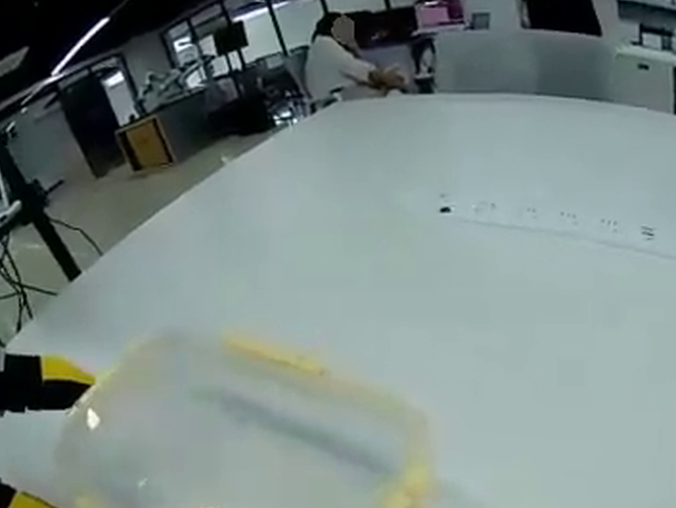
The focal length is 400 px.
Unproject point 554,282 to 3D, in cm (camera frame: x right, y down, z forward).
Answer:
(16.5, 1.6, 27.5)

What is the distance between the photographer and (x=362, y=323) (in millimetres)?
287

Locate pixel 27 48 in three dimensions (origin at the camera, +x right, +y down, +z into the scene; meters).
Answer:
(-3.411, -2.576, 3.143)

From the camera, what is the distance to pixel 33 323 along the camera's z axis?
45.0 centimetres

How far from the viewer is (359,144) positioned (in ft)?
2.179

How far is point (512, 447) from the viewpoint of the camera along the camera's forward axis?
0.581 ft

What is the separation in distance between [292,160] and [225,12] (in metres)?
5.123

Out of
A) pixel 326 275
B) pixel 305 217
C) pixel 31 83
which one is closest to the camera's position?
pixel 326 275

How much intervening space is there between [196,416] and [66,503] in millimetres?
131

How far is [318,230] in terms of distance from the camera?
427 mm

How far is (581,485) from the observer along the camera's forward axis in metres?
0.147

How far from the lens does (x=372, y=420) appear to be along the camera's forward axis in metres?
0.193

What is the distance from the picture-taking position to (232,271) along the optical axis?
400 mm

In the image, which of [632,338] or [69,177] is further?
[69,177]

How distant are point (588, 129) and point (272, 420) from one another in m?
0.649

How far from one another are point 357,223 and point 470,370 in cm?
22.7

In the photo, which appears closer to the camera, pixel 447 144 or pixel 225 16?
pixel 447 144

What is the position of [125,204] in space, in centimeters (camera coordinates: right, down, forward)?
(-192.1, -51.9, 331.0)

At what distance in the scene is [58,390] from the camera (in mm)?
183

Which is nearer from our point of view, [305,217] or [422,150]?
[305,217]

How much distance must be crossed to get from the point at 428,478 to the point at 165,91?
494.2 cm

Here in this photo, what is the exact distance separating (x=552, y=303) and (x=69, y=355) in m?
0.454

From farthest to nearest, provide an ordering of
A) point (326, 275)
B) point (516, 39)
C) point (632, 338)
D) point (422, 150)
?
point (516, 39) → point (422, 150) → point (326, 275) → point (632, 338)
